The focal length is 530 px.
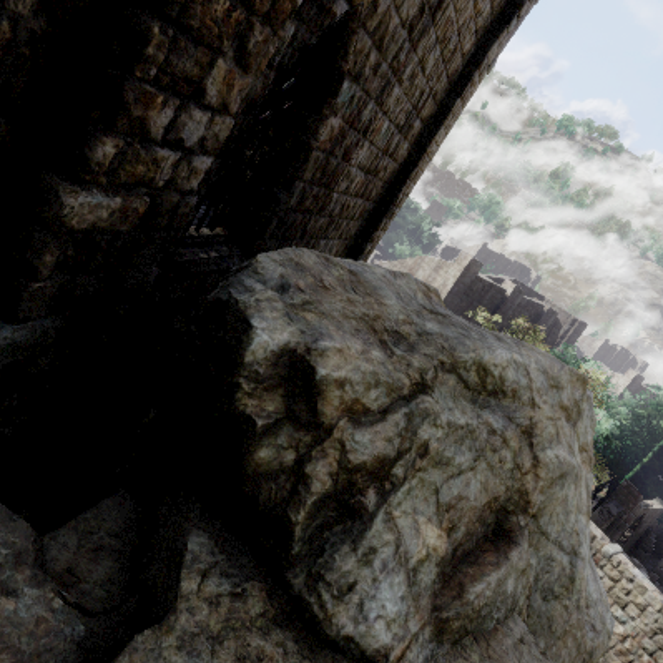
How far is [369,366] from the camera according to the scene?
13.2 ft

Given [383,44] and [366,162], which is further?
[366,162]

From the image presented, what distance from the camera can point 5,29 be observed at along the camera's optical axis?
2.30 meters

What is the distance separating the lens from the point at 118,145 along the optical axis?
296cm

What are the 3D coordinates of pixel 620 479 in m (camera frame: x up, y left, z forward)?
(-11.18, -22.38, 42.68)

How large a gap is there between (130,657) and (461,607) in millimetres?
2608

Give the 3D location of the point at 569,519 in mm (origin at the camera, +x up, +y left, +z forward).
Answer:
(-2211, -2851, 6656)

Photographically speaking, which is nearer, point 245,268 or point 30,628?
point 30,628

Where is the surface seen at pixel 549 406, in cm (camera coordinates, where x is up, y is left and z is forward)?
(-82, -248, 621)

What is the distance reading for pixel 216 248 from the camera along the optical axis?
6442mm

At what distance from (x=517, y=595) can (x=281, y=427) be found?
3383 mm

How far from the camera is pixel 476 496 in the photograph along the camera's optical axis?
505cm

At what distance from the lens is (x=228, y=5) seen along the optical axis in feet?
9.75

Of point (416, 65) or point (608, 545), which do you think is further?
point (608, 545)

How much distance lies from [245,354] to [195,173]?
150 centimetres

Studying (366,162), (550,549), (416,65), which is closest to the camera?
(550,549)

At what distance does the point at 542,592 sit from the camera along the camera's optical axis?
6.18 meters

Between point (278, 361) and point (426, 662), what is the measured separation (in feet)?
7.92

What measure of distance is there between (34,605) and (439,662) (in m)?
2.81

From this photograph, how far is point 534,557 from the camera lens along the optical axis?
6.01 meters

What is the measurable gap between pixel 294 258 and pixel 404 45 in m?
4.62

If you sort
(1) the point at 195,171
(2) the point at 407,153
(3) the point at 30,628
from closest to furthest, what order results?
1. (3) the point at 30,628
2. (1) the point at 195,171
3. (2) the point at 407,153

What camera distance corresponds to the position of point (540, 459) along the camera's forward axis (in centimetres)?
589
